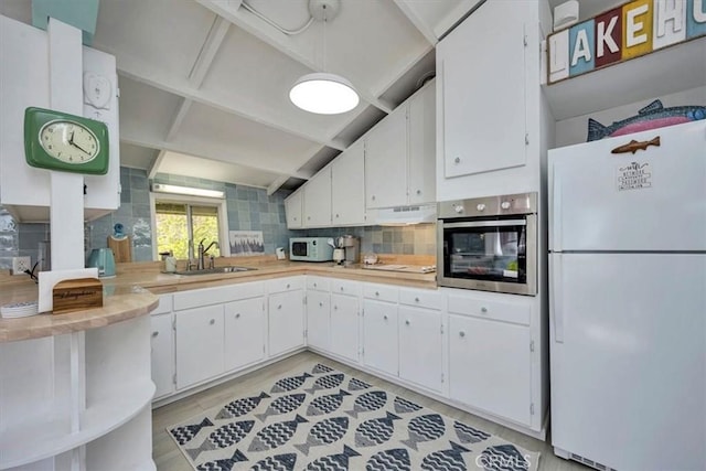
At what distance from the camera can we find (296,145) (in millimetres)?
3240

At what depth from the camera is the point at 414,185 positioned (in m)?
2.71

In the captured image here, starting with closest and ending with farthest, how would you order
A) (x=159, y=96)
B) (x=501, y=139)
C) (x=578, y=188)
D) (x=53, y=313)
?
(x=53, y=313) < (x=578, y=188) < (x=501, y=139) < (x=159, y=96)

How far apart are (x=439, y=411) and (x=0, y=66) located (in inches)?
115

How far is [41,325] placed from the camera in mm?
905

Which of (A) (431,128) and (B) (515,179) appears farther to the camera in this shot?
(A) (431,128)

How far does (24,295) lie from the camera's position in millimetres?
1462

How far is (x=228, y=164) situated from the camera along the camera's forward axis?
316 cm

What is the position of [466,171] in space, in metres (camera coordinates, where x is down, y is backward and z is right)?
(-0.45, -2.06, 0.80)

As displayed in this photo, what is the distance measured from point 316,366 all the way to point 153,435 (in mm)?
1335

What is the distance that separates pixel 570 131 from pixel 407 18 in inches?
58.8

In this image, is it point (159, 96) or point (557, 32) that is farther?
point (159, 96)

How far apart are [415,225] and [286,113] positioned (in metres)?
1.69

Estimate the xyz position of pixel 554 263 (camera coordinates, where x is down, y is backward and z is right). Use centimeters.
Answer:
(16, -167, 115)

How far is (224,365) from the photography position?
252cm

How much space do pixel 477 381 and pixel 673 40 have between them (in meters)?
2.14

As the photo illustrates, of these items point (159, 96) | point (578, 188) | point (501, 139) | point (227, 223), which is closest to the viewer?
point (578, 188)

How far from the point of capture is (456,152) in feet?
6.95

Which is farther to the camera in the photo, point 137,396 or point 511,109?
point 511,109

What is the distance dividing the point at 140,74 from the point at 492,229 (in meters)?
2.61

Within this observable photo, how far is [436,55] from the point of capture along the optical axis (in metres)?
2.25

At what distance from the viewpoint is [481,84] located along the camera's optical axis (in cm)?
199

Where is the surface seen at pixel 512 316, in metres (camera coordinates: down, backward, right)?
(0.50, -1.84, 1.00)
